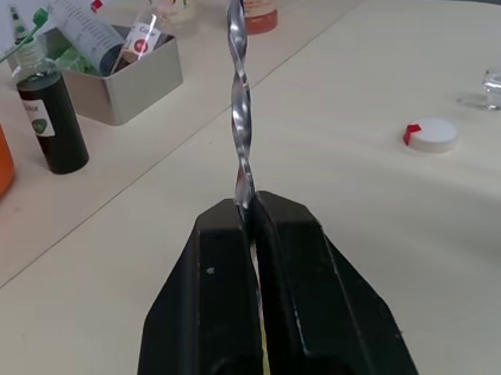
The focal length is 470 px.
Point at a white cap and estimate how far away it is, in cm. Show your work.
Position in the image: (431, 132)
Edge pixels: (404, 134), (457, 134)
Apparent size = 457 − 404 = 53 px
Physical size ≈ 4.0 cm
Depth = focal length × physical size / apparent size = 470 × 4.0 / 53 = 35.5 cm
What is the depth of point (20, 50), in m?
0.361
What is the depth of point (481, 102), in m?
0.410
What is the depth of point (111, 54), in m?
0.503
